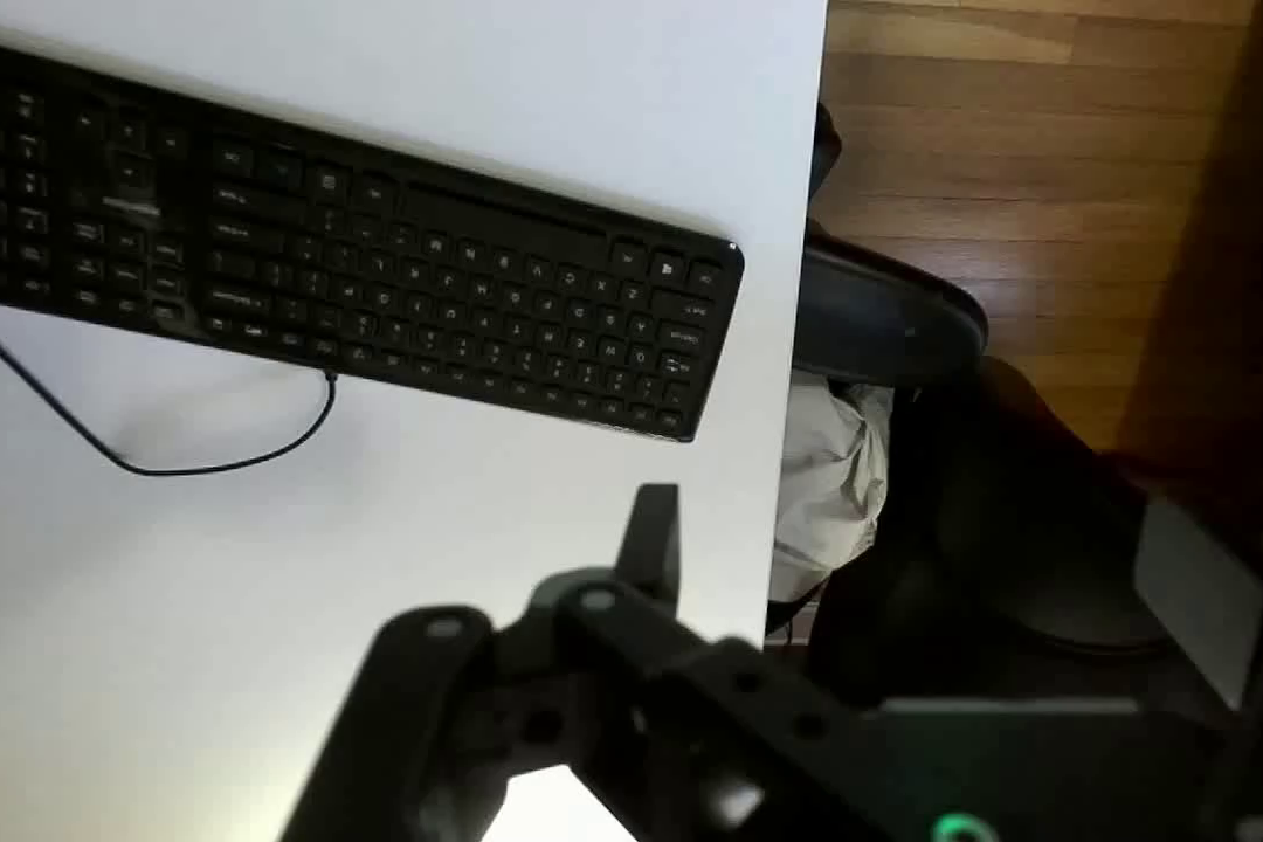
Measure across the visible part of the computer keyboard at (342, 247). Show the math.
Actual size ≈ 13.7 cm
Edges: (310, 368), (370, 144)
Size in pixels = √((370 − 310)² + (368 − 144)²) = 232 px
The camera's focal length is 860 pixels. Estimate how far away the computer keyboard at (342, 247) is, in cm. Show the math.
Depth = focal length × actual size ÷ size in pixels = 860 × 13.7 ÷ 232 = 50.8 cm
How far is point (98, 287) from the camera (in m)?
0.476
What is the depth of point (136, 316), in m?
0.483
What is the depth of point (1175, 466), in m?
1.579
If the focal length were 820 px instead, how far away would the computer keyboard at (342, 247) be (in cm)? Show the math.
Depth = focal length × actual size ÷ size in pixels = 820 × 13.7 ÷ 232 = 48.4 cm
